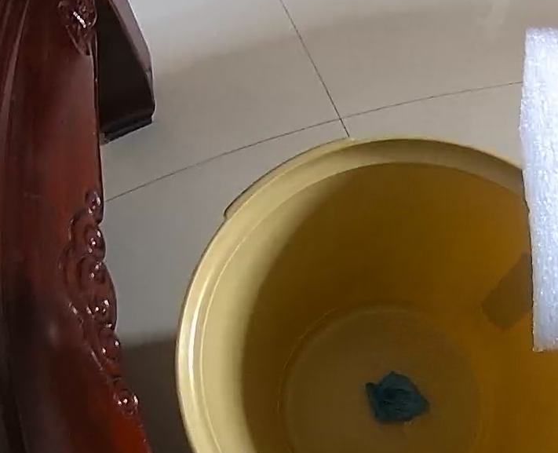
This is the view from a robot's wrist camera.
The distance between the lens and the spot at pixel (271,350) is four hundred twenty-eight millimetres.
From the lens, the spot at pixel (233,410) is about three hundred nine millimetres away.
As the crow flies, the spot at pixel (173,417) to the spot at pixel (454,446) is three hundred twelve millimetres.
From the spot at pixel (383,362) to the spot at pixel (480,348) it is one hundred two millimetres.
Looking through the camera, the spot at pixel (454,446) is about four hundred eighteen millimetres away.
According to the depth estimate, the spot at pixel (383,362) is four hundred sixty-eight millimetres from the camera.
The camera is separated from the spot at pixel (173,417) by five hundred eleven millimetres.
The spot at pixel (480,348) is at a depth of four hundred forty-eight millimetres.
